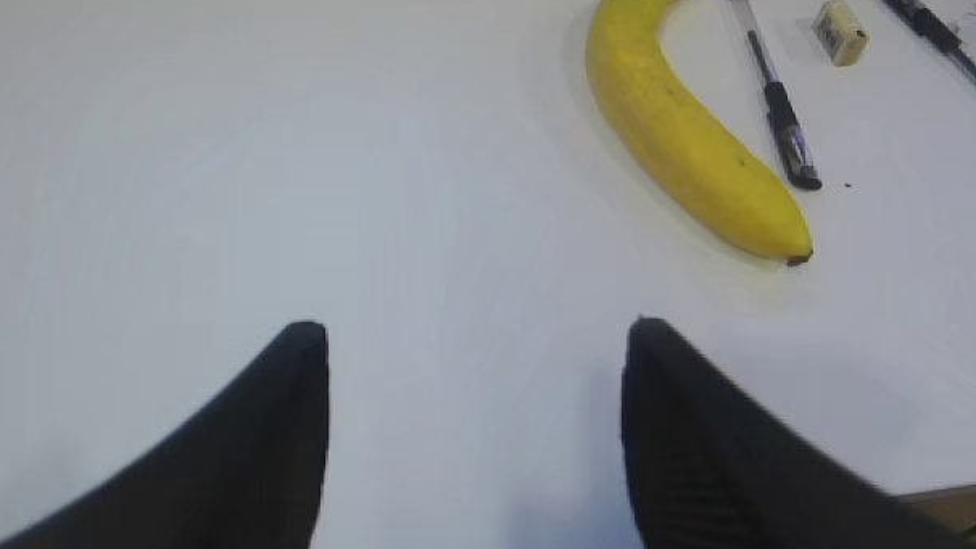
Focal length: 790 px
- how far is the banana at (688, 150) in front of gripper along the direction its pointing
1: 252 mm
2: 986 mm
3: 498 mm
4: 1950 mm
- 1
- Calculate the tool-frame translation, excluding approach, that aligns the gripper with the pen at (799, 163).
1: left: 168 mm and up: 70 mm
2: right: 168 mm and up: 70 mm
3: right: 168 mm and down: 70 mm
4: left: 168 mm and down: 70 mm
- 3
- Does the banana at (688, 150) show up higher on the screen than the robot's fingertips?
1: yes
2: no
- 1
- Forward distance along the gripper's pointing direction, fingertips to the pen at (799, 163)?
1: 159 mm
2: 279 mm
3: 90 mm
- 2
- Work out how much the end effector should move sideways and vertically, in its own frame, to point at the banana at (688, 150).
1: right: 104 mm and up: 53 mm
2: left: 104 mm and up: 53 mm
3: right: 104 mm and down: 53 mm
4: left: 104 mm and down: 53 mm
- 3
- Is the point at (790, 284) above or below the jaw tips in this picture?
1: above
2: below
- 1
